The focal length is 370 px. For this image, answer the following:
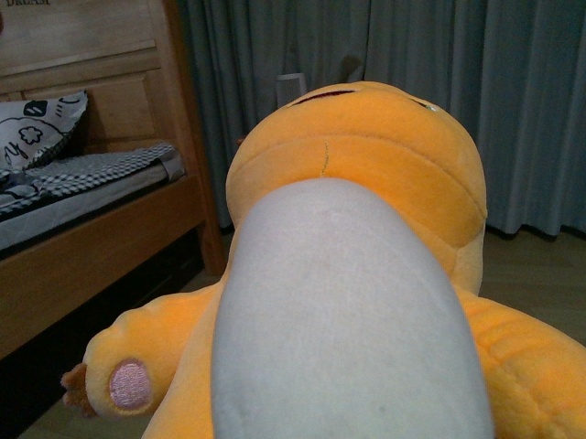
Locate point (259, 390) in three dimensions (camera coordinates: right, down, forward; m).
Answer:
(-0.008, 0.039, 0.084)

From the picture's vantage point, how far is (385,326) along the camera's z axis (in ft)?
0.286

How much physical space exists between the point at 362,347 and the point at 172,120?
1.141 metres

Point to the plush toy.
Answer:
[357,230]

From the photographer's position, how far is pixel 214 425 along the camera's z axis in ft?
0.306

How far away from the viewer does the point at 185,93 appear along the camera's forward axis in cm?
106.7

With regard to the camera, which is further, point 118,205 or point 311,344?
point 118,205

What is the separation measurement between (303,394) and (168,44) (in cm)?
114.6

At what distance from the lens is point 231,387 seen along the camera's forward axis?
92 millimetres

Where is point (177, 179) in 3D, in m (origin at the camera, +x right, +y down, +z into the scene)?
(-0.342, -0.129, 1.067)

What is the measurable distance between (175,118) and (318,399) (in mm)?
1140

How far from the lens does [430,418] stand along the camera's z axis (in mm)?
75

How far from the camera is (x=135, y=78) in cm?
109.0

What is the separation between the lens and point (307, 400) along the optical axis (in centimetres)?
7.6

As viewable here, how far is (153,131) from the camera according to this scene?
114.3 cm

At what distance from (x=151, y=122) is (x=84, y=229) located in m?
0.457

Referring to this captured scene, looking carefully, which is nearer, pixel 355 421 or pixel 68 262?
pixel 355 421

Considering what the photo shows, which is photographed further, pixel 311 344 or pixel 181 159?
pixel 181 159
